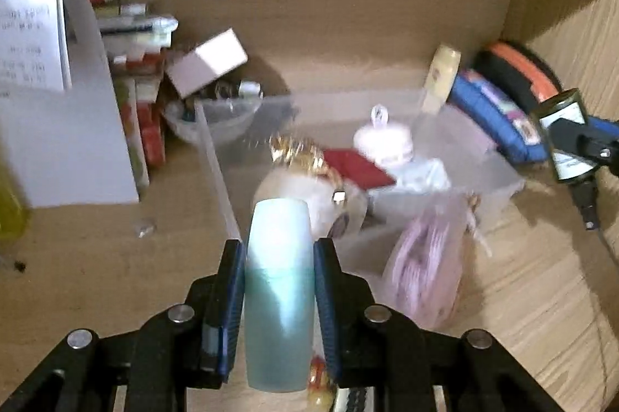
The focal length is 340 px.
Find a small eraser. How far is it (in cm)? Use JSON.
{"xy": [211, 60], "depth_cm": 29.3}
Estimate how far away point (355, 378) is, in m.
0.065
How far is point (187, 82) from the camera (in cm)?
29.5
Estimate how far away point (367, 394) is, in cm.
16.8
